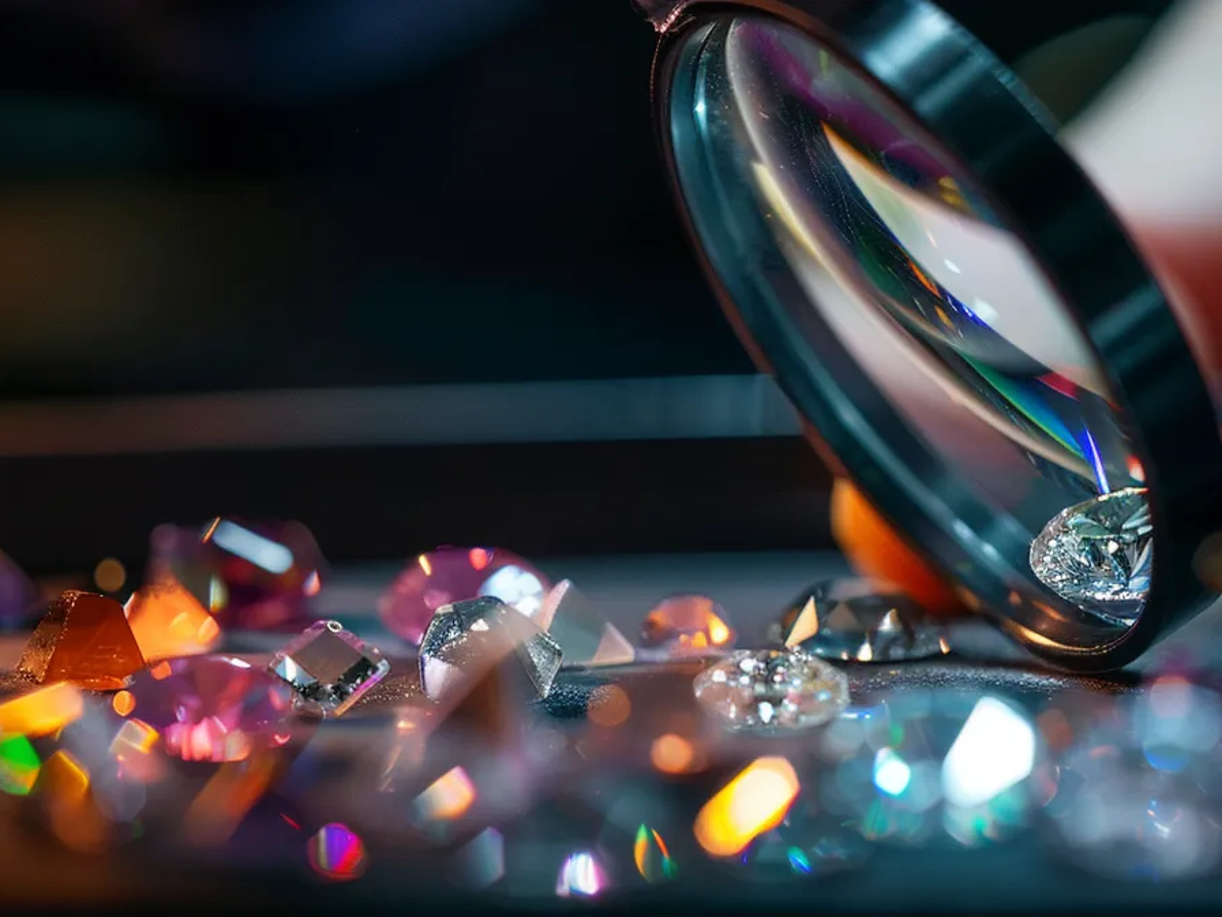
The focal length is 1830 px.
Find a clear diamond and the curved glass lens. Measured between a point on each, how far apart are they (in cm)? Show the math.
Clear diamond: at (858, 624), depth ≈ 12.0 cm
Curved glass lens: at (922, 304), depth ≈ 11.3 cm
Offset in the image plane ≈ 2.1 cm
Depth offset = 12.0 - 11.3 = 0.7 cm
Straight-line distance = √(offset in the image plane² + depth offset²) = √(2.1² + 0.7²) = 2.2 cm
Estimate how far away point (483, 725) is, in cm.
9.5
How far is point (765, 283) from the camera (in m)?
0.125
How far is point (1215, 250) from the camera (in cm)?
15.2
